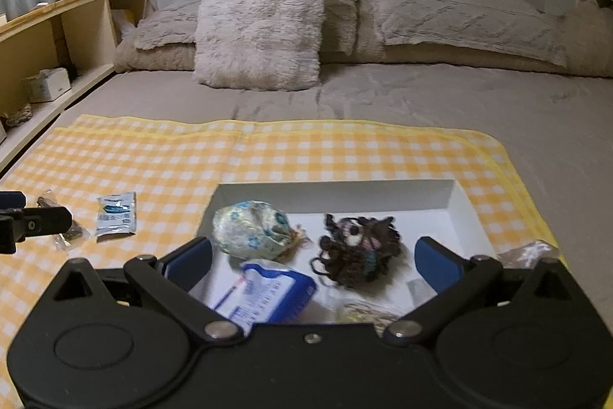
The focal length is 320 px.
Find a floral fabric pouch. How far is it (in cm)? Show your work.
Pixel: (249, 228)
Edges: (212, 230), (294, 230)
Span in the image = 294 - 212 = 82 px
Physical span ~ 9.4 cm
Depth = focal length * physical span / span in the image = 320 * 9.4 / 82 = 36.7 cm
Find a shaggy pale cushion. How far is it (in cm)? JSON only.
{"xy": [263, 28], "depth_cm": 70.5}
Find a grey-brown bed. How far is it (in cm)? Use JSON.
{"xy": [435, 104], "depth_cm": 66.6}
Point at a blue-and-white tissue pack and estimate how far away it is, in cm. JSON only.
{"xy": [273, 295], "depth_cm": 24.4}
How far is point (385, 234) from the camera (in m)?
0.328
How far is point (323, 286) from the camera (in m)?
0.320
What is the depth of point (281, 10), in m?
0.697
